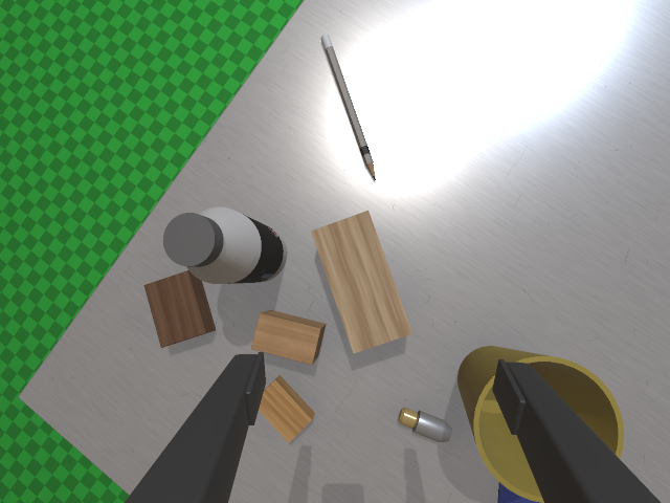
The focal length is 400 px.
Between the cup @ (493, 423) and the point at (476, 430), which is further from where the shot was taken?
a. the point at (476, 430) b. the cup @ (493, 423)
b
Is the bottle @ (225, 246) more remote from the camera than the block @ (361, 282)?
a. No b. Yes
a
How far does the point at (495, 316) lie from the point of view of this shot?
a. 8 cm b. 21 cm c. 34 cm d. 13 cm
c
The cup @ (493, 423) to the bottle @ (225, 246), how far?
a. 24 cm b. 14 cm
a
